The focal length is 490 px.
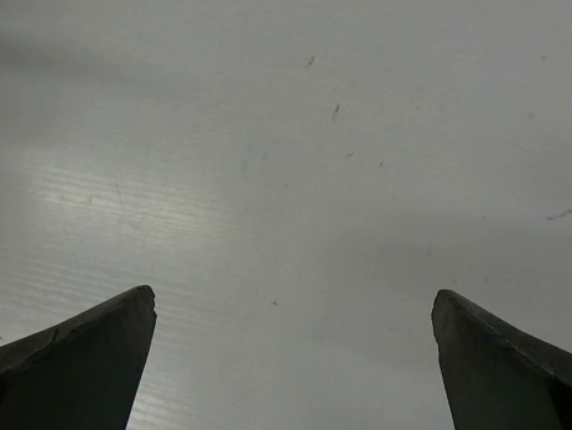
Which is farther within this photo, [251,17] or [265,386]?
[251,17]

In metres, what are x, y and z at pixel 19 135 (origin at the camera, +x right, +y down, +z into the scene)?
(-0.164, -0.048, 0.308)

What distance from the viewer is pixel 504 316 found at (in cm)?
27.3

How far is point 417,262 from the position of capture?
28.1 centimetres

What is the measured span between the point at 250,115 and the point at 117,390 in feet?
0.688

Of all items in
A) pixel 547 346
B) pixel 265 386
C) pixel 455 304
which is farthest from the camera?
pixel 265 386

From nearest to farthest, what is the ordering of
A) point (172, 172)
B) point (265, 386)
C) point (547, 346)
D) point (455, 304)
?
point (547, 346)
point (455, 304)
point (265, 386)
point (172, 172)

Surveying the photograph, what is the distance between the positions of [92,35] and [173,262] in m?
0.155

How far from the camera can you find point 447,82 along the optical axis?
0.980 feet

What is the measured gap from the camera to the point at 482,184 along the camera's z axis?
287 millimetres

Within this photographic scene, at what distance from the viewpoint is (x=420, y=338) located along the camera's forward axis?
273mm

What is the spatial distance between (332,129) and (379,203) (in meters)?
0.054

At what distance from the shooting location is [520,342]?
0.096m

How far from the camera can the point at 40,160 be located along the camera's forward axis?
1.000 ft

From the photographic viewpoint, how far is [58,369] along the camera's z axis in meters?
0.095

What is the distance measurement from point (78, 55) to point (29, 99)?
0.135 feet

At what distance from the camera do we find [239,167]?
0.973ft

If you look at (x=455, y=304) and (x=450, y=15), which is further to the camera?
(x=450, y=15)

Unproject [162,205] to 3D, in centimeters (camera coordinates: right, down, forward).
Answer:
(-7.3, -0.6, 29.5)

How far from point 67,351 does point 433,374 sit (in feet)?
0.731

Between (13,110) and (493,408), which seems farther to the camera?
(13,110)

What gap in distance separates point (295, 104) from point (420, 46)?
0.086 metres

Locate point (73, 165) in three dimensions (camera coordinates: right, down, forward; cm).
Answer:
(-12.9, -3.0, 30.3)
